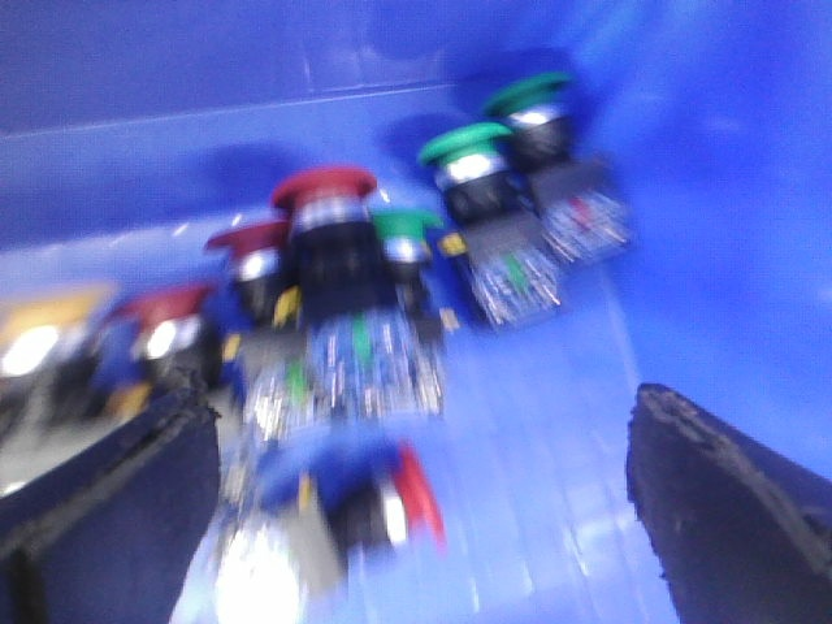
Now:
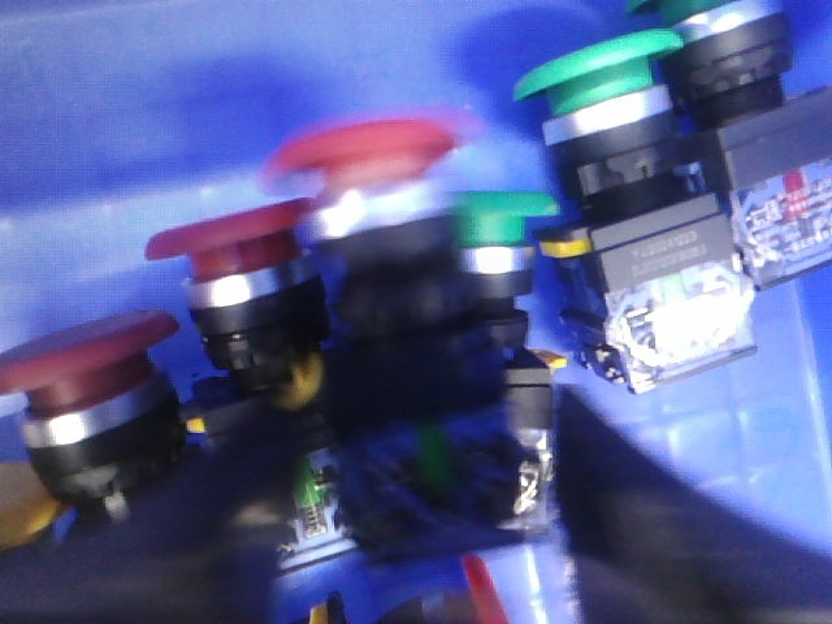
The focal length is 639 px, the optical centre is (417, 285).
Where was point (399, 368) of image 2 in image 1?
[352, 294]
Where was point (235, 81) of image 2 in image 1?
[254, 156]
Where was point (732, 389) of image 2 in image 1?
[569, 345]
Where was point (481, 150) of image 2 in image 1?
[402, 194]
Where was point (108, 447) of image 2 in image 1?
[187, 352]
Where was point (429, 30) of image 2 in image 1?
[369, 126]
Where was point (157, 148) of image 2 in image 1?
[207, 195]
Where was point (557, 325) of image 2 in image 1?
[454, 302]
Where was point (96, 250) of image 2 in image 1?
[168, 254]
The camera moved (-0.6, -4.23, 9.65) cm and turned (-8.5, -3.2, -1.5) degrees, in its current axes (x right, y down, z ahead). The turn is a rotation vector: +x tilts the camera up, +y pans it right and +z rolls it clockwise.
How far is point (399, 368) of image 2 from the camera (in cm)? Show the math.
Match in image 1: (352, 294)
Lens distortion: small
Without the rotation = (352, 294) rotated by (8.5, 3.2, 1.5) degrees = (389, 198)
Shift in y = 198 - 368 = -170 px
Pixels from centre = 198 - 285 = -87 px
Depth = (focal length * move down - pixels from centre * move ahead) / shift = (639 * (-4.23) - (-87) * 9.65) / (-170) = (-2702.97 - (-839.55)) / (-170) = -1863.42 / (-170) = 11.0 cm
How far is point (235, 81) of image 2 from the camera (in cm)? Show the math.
Match in image 1: (254, 156)
Lens distortion: small
Without the rotation = (254, 156) rotated by (8.5, 3.2, 1.5) degrees = (290, 52)
Shift in x = 290 - 235 = 55 px
Pixels from centre = 290 - 417 = -127 px
Depth = (focal length * move right - pixels from centre * move ahead) / shift = (639 * (-0.6) - (-127) * 9.65) / 55 = (-383.4 - (-1225.55)) / 55 = 842.15 / 55 = 15.3 cm
